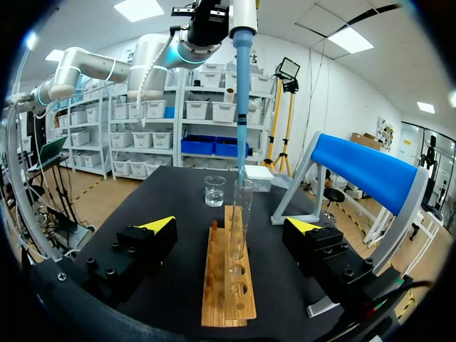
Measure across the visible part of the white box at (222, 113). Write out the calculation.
Actual size ≈ 22.1 cm
Endpoints: (222, 121), (224, 102)
Size in the image = √((224 - 222)² + (121 - 102)²) = 19 px
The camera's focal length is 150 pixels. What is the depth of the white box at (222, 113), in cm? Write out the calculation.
Depth = focal length × actual size / size in the image = 150 × 22.1 / 19 = 174.5 cm
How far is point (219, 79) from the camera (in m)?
1.682
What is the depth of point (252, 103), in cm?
160.3
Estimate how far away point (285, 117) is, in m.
2.255
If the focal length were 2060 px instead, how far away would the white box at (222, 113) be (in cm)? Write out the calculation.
Depth = focal length × actual size / size in the image = 2060 × 22.1 / 19 = 2396.1 cm
